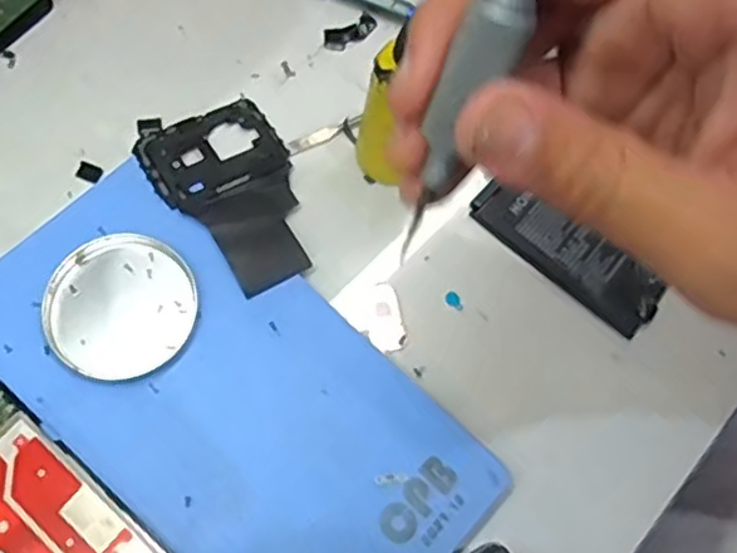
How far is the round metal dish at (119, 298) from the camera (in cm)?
34.1
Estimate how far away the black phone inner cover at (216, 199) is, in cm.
37.5
